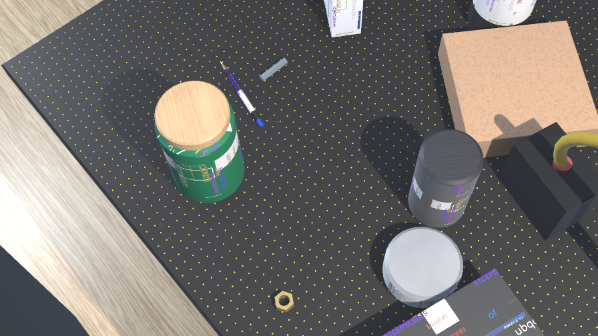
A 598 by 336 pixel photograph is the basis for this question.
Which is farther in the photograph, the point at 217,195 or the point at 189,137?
the point at 217,195

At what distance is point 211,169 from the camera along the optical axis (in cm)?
82.7

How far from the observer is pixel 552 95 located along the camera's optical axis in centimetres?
90.9

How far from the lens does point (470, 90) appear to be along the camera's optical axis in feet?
3.00

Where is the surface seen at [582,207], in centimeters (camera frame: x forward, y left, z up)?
(82.3, -30.3, -4.2)

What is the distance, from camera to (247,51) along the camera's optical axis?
1003 millimetres

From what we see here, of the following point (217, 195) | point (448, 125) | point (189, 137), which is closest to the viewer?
point (189, 137)

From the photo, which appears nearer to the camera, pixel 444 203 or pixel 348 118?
pixel 444 203

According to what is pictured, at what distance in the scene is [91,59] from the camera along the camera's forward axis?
3.293 feet

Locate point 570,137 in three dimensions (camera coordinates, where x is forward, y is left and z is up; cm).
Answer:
(74.9, -26.5, 3.0)

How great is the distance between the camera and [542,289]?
2.789 feet

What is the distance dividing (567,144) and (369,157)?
0.25 metres

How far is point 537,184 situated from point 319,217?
0.25 meters

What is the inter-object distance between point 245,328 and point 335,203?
17.9cm

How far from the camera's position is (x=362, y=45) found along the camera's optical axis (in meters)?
1.00

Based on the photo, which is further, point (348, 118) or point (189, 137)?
point (348, 118)

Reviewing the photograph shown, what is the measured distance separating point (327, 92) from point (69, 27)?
1.178 ft

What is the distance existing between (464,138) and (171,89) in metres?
0.31

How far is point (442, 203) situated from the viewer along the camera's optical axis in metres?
0.82

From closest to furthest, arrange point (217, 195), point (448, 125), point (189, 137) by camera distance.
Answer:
point (189, 137)
point (217, 195)
point (448, 125)

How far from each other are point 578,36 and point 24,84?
0.72 meters

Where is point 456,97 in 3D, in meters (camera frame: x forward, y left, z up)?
(0.916, -0.188, 0.085)

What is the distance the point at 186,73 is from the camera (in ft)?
3.25
